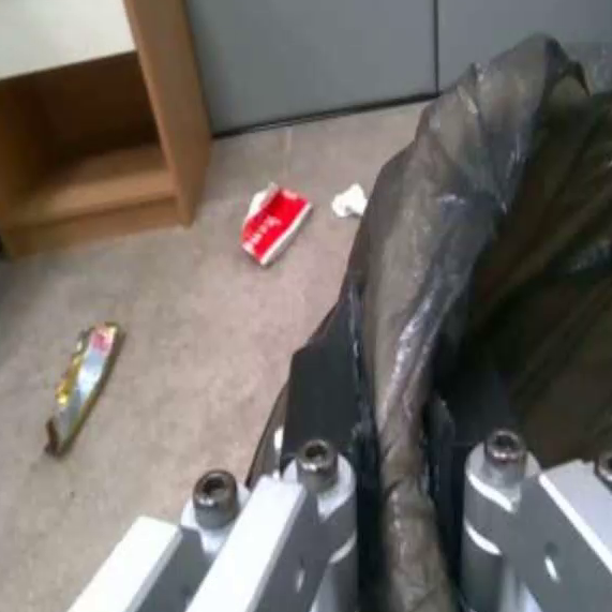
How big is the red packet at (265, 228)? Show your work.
Physical span: about 14.6 cm
Edges: (248, 253), (292, 191)
Span in the image = sqrt((292 - 248)^2 + (253 - 191)^2) = 76 px
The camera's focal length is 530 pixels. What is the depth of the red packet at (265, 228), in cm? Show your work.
Distance = focal length * physical span / span in the image = 530 * 14.6 / 76 = 101.8 cm
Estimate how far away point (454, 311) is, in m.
0.116
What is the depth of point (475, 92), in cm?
13.3
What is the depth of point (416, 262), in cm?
12.1
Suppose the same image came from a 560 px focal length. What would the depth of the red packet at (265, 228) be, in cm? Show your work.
Distance = focal length * physical span / span in the image = 560 * 14.6 / 76 = 107.6 cm
